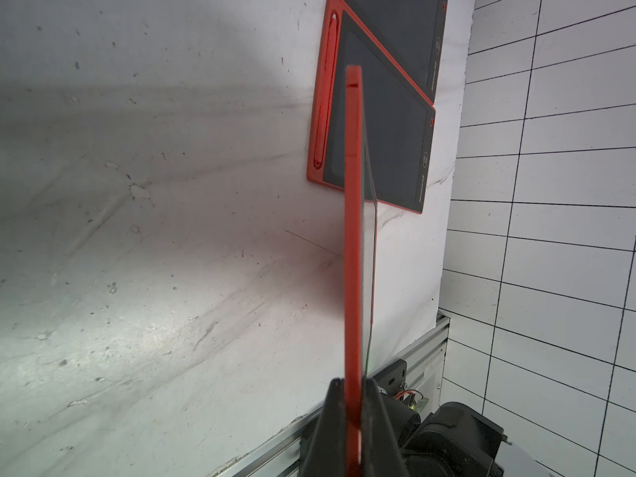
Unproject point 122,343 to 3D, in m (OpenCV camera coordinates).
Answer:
(-0.102, 0.052, 0.154)

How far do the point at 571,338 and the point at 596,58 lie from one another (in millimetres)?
427

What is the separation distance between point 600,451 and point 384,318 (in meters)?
0.41

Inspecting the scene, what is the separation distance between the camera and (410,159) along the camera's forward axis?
339mm

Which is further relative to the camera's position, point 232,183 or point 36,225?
point 232,183

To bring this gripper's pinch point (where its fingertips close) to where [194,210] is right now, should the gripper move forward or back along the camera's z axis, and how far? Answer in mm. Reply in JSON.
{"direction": "forward", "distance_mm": 75}

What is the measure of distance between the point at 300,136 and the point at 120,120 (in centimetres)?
11.4

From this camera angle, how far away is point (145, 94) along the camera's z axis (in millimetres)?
146

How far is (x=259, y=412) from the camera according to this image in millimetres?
225

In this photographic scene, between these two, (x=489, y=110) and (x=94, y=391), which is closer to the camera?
(x=94, y=391)

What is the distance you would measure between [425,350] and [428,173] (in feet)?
0.97

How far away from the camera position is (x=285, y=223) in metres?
0.22

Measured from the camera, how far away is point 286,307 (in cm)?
23.0

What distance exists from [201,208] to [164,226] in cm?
2.2

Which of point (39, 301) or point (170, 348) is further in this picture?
point (170, 348)

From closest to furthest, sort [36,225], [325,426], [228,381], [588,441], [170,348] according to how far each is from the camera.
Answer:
1. [325,426]
2. [36,225]
3. [170,348]
4. [228,381]
5. [588,441]

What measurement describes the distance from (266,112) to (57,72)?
0.10 meters

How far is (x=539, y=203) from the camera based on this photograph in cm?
42.8

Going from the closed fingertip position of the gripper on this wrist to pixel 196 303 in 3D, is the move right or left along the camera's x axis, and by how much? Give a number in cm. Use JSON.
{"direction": "left", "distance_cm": 8.6}

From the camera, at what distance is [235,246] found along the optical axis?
19.1 cm

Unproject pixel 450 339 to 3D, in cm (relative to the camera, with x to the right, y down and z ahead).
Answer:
(28.4, 20.2, 54.1)

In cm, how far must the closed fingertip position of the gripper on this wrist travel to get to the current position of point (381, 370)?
30.5

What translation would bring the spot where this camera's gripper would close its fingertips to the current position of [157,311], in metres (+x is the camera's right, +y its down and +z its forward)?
(-0.101, -0.012, 0.069)

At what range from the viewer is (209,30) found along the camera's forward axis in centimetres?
16.2

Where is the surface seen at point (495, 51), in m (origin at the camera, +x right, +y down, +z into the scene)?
(0.344, -0.338, 0.481)

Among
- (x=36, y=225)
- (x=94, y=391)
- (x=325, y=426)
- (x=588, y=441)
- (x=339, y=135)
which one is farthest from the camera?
(x=588, y=441)

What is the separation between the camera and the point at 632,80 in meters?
0.35
